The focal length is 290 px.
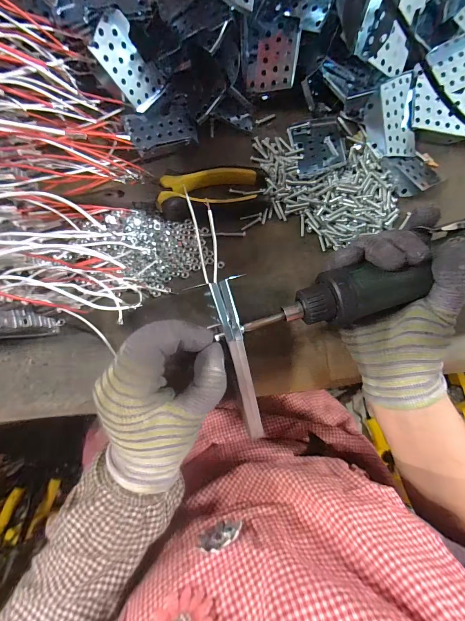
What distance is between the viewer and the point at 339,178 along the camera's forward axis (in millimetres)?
282

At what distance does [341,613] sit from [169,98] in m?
0.410

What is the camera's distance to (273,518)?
9.16 inches

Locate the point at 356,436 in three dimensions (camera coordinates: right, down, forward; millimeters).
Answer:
(155, 158, 370)

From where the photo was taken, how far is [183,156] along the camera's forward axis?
0.298 m

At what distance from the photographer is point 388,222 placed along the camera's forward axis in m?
0.288

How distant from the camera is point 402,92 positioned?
0.273 m

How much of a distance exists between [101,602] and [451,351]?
35.9cm

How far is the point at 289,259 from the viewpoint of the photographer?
28.6 centimetres

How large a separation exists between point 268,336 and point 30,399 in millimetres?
220

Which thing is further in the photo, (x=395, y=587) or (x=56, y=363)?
(x=56, y=363)

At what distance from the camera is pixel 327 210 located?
28.2 centimetres

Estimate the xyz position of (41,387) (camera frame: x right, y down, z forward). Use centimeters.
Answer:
(-17.0, 6.9, 26.3)

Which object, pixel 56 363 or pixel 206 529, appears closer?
pixel 206 529

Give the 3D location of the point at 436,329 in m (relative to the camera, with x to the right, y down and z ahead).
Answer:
(0.149, 0.014, 0.215)

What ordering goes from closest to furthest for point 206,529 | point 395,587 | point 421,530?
1. point 395,587
2. point 421,530
3. point 206,529

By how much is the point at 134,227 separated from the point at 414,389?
27.7cm

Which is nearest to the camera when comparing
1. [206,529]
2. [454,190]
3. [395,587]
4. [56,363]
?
[395,587]

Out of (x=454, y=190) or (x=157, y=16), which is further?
(x=454, y=190)

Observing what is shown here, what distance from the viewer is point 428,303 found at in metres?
0.220

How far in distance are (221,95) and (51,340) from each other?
28.2 centimetres

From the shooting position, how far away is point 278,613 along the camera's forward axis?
161 mm

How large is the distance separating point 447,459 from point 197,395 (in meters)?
0.226
